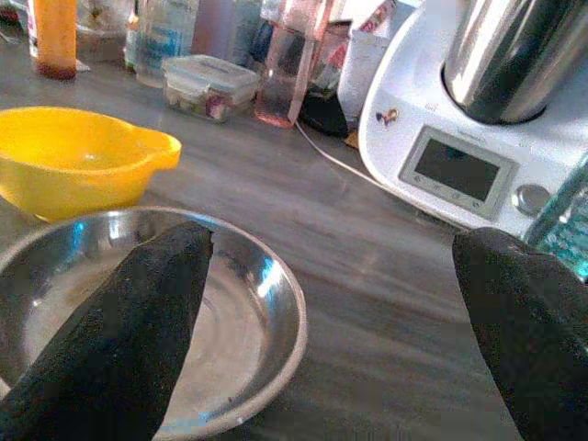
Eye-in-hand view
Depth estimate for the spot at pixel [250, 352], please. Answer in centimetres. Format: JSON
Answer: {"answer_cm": 20.3}
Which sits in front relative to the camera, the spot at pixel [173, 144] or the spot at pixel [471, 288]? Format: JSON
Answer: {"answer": "spot at pixel [471, 288]"}
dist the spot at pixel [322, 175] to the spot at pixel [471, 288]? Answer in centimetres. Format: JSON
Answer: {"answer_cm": 39.5}
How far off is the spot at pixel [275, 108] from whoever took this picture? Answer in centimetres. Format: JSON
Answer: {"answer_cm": 60.6}
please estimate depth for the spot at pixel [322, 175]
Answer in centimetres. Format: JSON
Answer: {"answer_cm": 47.9}
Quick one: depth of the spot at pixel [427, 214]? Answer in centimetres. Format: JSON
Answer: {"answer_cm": 47.2}
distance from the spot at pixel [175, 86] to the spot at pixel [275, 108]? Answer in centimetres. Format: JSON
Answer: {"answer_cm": 17.5}
